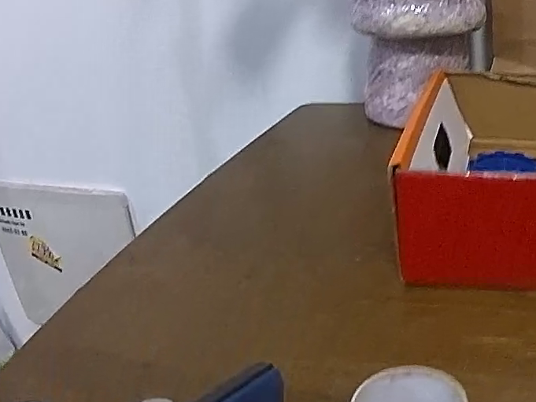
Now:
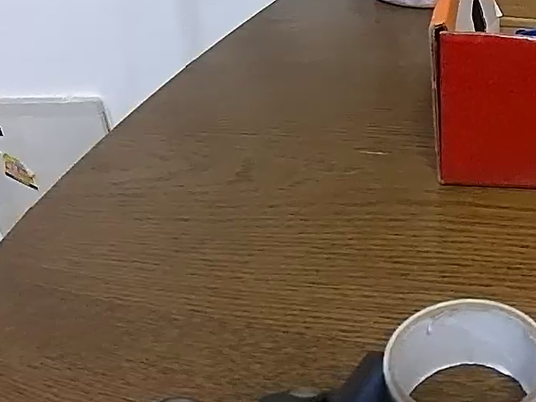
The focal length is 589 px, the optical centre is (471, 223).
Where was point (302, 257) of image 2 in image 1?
[293, 336]
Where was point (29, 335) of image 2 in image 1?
[82, 383]
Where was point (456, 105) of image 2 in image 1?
[410, 224]
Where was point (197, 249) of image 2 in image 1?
[215, 328]
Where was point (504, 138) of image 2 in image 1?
[448, 249]
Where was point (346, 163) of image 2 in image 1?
[331, 266]
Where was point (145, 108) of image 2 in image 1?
[170, 213]
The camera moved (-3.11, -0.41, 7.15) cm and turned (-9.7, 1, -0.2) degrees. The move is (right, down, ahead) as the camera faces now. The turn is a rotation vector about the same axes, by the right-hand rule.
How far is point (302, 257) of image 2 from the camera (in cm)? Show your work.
Same point in image 1: (293, 336)
Lens distortion: too large to triangulate
Depth by eye ≈ 21.5 cm
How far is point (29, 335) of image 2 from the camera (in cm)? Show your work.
Same point in image 1: (82, 383)
Lens distortion: too large to triangulate
Depth by eye ≈ 17.3 cm
